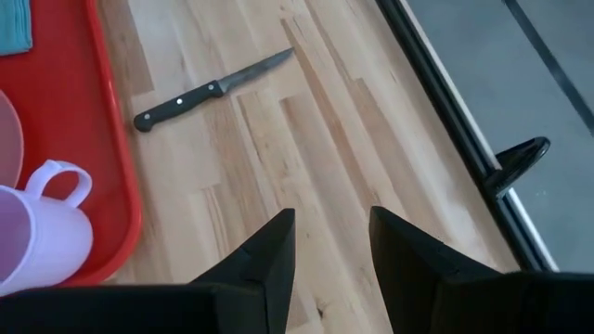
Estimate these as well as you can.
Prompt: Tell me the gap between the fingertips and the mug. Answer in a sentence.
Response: The distance separating the mug from the fingertips is 24.7 centimeters.

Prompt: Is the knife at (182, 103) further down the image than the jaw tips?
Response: No.

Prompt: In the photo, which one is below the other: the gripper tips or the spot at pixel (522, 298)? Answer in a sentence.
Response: The spot at pixel (522, 298) appears below the gripper tips in the photo.

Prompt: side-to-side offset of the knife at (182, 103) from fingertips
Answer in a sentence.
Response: The left/right displacement of the knife relative to the tool tip is 14.9 centimeters to the left.

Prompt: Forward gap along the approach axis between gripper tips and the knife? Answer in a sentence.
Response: The knife lies ahead of the gripper tips, along the gripper axis, by 25.4 centimeters.

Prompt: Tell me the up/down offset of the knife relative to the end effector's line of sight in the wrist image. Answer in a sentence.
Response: In the eye-in-hand camera, the up/down gap between the gripper's aim and the knife is 0.5 centimeters up.

